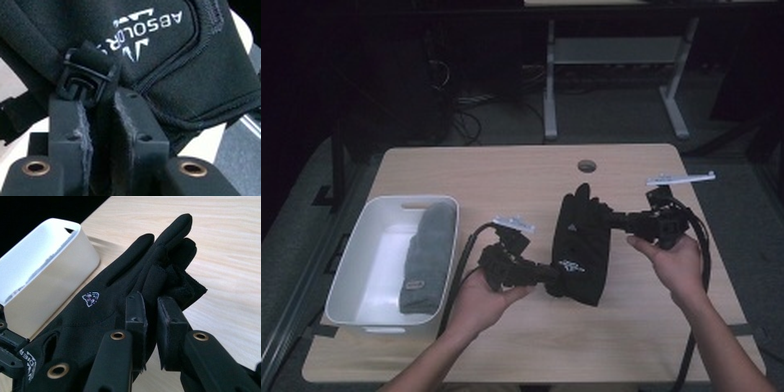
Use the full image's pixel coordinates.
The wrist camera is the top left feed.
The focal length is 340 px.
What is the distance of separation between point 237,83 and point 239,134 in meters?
1.32

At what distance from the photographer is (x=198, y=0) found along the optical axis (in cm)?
11.3

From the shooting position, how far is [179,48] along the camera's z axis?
0.361ft

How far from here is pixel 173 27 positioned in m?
0.11

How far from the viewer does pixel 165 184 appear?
0.237 ft

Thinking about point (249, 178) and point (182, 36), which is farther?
point (249, 178)

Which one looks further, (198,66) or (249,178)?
(249,178)

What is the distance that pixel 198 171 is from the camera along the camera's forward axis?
76 millimetres

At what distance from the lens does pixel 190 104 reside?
11.5cm

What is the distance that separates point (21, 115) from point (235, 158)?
128.9cm

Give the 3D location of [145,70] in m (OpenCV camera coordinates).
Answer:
(0.004, -0.008, 0.102)

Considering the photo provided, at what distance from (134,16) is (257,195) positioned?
130.8 centimetres

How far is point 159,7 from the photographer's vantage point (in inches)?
4.23

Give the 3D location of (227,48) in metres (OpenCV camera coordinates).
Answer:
(0.031, -0.016, 0.117)

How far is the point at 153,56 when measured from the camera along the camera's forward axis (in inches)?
4.08
